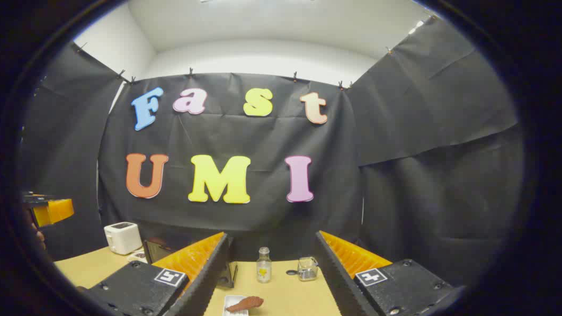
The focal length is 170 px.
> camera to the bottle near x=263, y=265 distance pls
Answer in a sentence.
It's about 529 mm away.
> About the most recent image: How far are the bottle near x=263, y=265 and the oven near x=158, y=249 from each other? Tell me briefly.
414 mm
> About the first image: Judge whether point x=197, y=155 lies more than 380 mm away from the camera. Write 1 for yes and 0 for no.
1
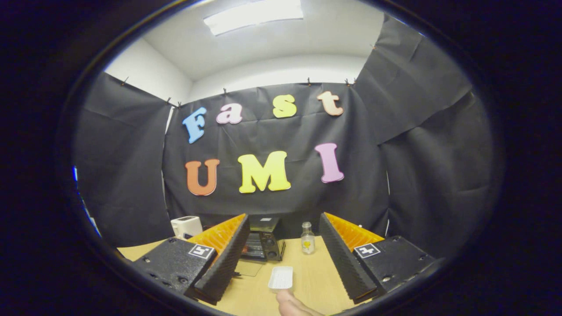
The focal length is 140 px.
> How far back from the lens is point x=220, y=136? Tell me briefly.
Close to 1063 mm.
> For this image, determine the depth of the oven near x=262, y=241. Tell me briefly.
Roughly 474 mm.
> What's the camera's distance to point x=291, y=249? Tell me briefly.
Depth: 593 mm.
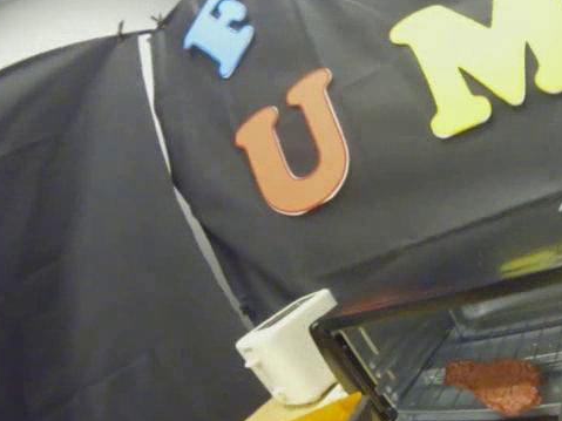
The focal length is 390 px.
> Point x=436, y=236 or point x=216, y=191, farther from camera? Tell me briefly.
Looks like point x=216, y=191.
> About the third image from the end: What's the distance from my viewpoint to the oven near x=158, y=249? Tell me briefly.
About 422 mm.
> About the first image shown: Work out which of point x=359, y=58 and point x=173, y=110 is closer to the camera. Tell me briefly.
Point x=173, y=110, it seems.
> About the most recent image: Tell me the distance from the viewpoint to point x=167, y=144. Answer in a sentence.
It's roughly 1195 mm from the lens.
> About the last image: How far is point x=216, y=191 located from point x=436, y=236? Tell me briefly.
643 mm or so.
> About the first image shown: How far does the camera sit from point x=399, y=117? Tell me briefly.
About 750 mm.
